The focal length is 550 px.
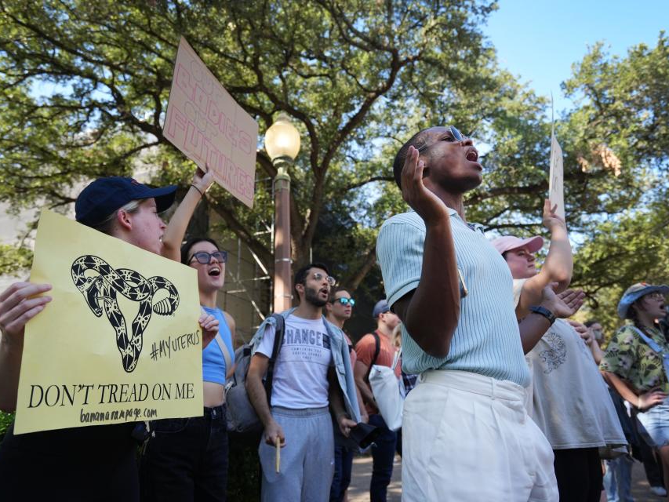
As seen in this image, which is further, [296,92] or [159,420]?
[296,92]

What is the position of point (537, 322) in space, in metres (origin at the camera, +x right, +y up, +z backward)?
(0.82, -0.29, -2.22)

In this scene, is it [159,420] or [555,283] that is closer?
[555,283]

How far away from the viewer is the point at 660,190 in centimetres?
1613

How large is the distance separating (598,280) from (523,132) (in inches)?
302

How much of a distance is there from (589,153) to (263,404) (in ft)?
38.9

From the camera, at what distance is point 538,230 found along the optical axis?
15.8 meters

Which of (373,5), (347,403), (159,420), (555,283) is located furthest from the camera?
(373,5)

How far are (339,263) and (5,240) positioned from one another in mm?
10744

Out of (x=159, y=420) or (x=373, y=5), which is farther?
(x=373, y=5)

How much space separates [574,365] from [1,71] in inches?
446

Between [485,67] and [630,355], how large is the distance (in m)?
12.8

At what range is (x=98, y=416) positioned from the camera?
1632mm

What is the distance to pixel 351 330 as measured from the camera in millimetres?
21101

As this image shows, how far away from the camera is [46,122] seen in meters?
12.1

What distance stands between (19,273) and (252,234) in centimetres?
630

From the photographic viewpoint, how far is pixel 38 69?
37.2 ft

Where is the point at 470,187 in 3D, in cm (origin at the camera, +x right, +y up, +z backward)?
(53, 25, -213)

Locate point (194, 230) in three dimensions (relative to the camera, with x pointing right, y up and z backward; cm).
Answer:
(-426, 61, -1698)

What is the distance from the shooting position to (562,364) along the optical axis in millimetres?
3568

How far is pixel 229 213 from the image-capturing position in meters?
13.7

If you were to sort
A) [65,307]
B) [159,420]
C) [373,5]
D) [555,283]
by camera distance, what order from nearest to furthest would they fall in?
[65,307] < [555,283] < [159,420] < [373,5]

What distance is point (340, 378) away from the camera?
14.2ft
